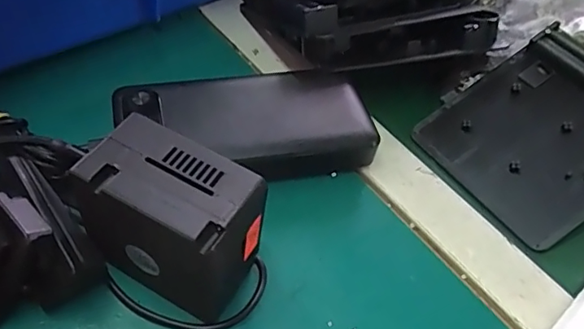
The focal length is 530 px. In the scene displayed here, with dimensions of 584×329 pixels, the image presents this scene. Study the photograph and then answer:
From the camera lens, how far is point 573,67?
364mm

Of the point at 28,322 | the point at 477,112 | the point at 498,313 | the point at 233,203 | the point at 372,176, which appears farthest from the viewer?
the point at 477,112

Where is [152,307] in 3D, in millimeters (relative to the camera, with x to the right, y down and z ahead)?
(-69, 71, 255)

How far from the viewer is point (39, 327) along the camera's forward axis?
0.798 ft

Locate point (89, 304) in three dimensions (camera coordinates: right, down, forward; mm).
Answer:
(-101, 69, 254)

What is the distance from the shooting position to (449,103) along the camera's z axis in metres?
0.375

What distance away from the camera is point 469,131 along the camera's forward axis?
35.9cm

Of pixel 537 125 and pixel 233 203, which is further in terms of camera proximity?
pixel 537 125

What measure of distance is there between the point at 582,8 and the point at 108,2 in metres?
0.340

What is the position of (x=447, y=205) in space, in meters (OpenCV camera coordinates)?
(0.093, 0.025, 0.323)

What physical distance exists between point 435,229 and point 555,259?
0.068 meters

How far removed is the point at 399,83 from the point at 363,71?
0.033 metres

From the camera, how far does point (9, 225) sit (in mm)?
219

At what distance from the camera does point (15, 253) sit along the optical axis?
21.8cm

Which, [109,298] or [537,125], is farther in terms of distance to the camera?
[537,125]

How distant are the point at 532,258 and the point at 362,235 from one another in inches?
3.80

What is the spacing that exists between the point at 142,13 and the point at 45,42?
73 millimetres

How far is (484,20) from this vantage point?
1.226 ft

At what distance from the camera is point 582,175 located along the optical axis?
33.3cm

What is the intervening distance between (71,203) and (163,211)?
8.3 centimetres

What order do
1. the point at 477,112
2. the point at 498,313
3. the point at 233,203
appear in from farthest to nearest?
1. the point at 477,112
2. the point at 498,313
3. the point at 233,203

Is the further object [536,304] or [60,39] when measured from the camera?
[60,39]

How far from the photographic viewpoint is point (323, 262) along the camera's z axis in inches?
11.30
